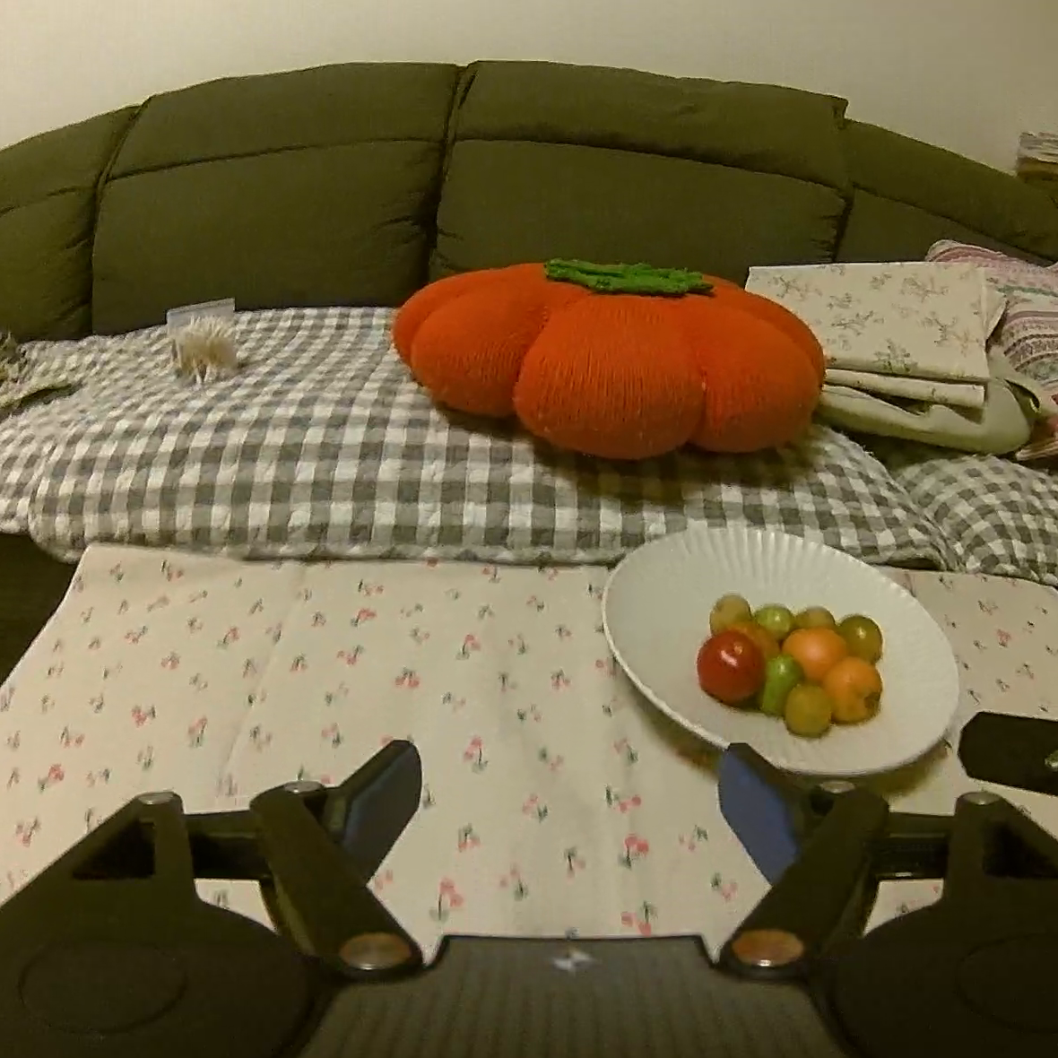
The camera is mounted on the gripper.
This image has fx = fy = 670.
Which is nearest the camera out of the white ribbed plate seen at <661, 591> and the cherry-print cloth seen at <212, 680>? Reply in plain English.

From the camera's viewpoint, the closer of the white ribbed plate seen at <661, 591> and the cherry-print cloth seen at <212, 680> is the cherry-print cloth.

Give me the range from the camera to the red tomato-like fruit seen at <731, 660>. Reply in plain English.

The range from the camera to the red tomato-like fruit seen at <731, 660> is 33.2 cm.

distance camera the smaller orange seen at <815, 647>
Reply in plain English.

The estimated depth of the smaller orange seen at <815, 647> from the camera is 35.4 cm.

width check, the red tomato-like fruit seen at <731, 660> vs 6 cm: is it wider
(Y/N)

N.

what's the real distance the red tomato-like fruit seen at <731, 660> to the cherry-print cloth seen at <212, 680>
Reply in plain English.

The actual distance between the red tomato-like fruit seen at <731, 660> and the cherry-print cloth seen at <212, 680> is close to 28.8 cm.

